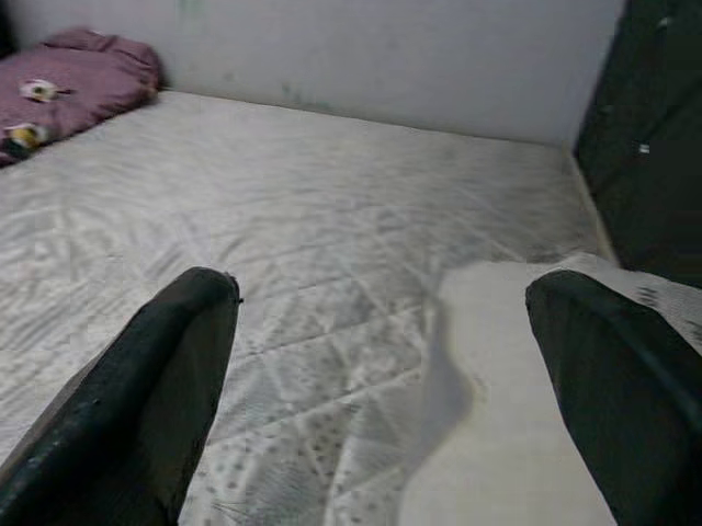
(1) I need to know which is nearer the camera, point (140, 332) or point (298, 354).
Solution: Point (140, 332)
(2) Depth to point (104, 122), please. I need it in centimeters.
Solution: 118.1cm
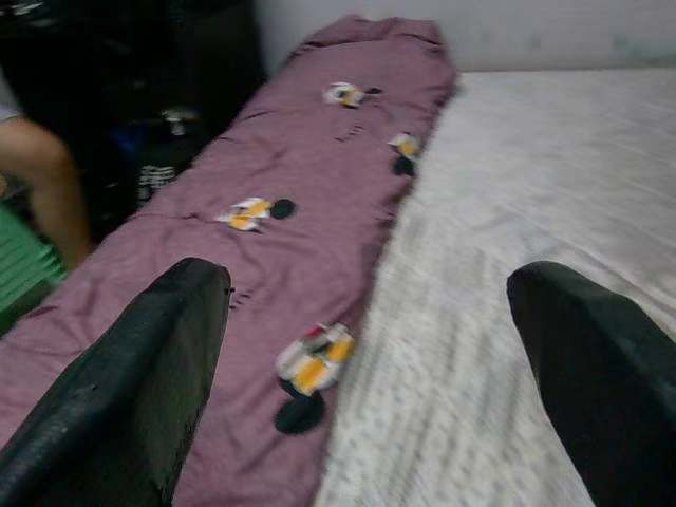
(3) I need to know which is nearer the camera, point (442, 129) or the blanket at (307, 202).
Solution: The blanket at (307, 202)
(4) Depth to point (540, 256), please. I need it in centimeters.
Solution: 56.9cm
